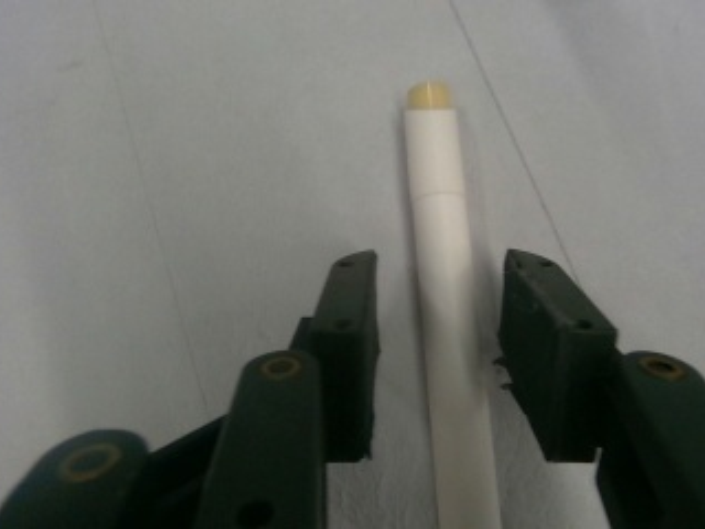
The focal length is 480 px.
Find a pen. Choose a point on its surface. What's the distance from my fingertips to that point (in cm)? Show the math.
Where the fingertips would meet: at (435, 291), depth ≈ 11.2 cm
Pen: at (446, 320), depth ≈ 10.6 cm
Forward = object depth - fingertip depth = 10.6 - 11.2 = -0.6 cm
Right of the fingertips ≈ 0.2 cm
Down from the fingertips ≈ 0.6 cm
Distance = sqrt(forward^2 + right^2 + down^2) = sqrt((-0.6)^2 + 0.2^2 + 0.6^2) = 0.9 cm
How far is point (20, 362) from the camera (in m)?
0.114
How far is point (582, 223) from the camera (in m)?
0.118
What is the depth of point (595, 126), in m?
0.122
